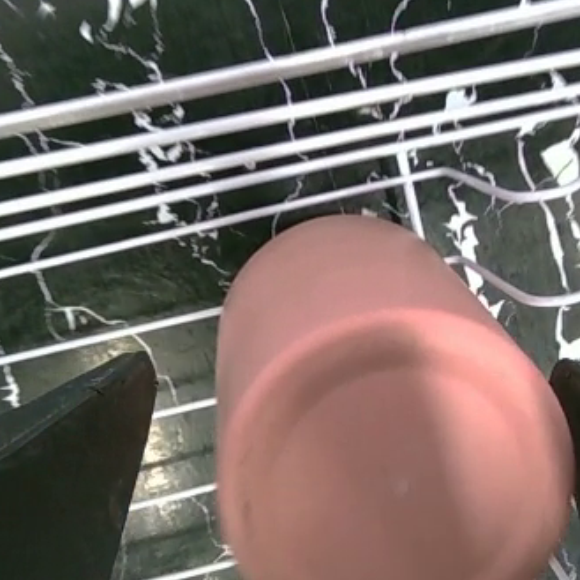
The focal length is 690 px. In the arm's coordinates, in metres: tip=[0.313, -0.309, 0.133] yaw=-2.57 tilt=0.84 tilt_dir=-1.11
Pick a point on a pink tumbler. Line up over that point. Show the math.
Pink tumbler: at (394, 452)
Going straight down, the gripper lands at: (355, 375)
Gap right in the picture ≈ 0.002 m
Gap up in the picture ≈ -0.006 m
Picture right, in the arm's axes = (cos(yaw), sin(yaw)) = (cos(-2.57), sin(-2.57)) = (-0.841, -0.541)
Picture up, in the arm's axes = (-sin(yaw), cos(yaw)) = (0.541, -0.841)
Move = gap right · picture right + gap up · picture up = 0.002 · (-0.841, -0.541) + (-0.006) · (0.541, -0.841) = (-0.005, 0.004) m
Goal = tip + move = (0.313, -0.309) + (-0.005, 0.004) = (0.308, -0.305) m
Distance to move = √((-0.005)² + 0.004²) = 0.006 m
Lined up to begin with (within 0.02 m)? 0.006 < 0.02, so yes
